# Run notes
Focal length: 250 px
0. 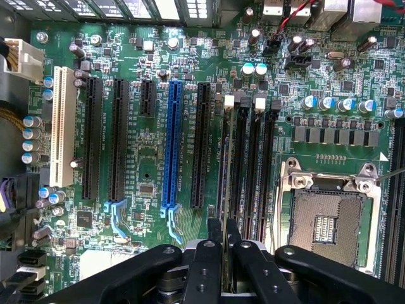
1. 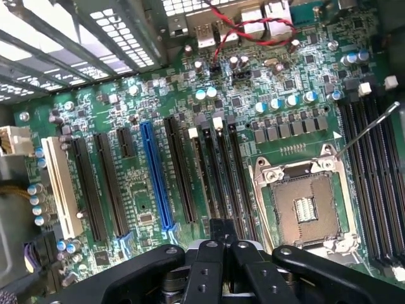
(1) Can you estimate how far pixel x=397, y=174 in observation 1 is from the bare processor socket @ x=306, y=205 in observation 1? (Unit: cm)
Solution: 7.8 centimeters
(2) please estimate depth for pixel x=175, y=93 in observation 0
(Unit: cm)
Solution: 17.9 centimeters
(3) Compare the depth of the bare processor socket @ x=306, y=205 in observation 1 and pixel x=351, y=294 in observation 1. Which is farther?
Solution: The bare processor socket @ x=306, y=205 in observation 1
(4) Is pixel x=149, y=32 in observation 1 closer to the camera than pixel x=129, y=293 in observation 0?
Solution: No
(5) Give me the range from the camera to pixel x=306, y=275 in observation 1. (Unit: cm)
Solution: 9.3 centimeters
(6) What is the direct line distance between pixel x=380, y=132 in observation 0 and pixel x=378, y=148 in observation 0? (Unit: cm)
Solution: 1.2 centimeters
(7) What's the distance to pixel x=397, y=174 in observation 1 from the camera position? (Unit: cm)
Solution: 20.4 centimeters
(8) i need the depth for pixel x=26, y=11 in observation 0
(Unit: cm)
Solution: 17.7 centimeters
